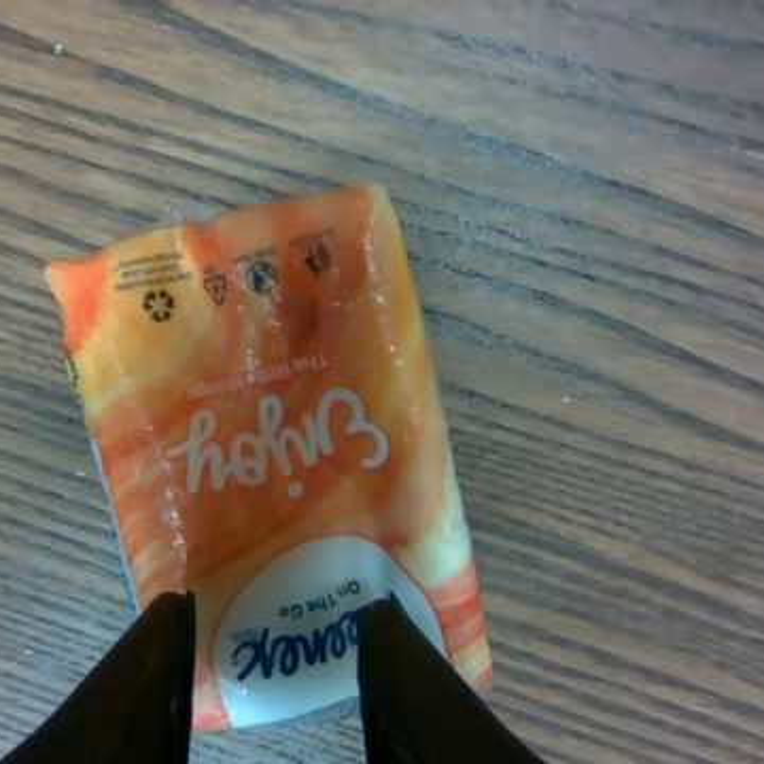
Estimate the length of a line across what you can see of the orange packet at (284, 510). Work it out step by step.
Actual span: about 6.7 cm
Endpoints: (216, 222), (331, 705)
Apparent span = sqrt((331 - 216)^2 + (705 - 222)^2) = 497 px
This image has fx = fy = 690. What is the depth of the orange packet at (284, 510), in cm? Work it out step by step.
Distance from the camera = focal length * actual span / apparent span = 690 * 6.7 / 497 = 9.3 cm
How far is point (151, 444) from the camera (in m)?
0.091
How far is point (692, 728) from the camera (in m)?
0.124
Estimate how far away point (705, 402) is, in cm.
11.8
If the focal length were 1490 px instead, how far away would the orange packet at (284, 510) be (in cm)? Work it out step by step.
Distance from the camera = focal length * actual span / apparent span = 1490 * 6.7 / 497 = 20.1 cm
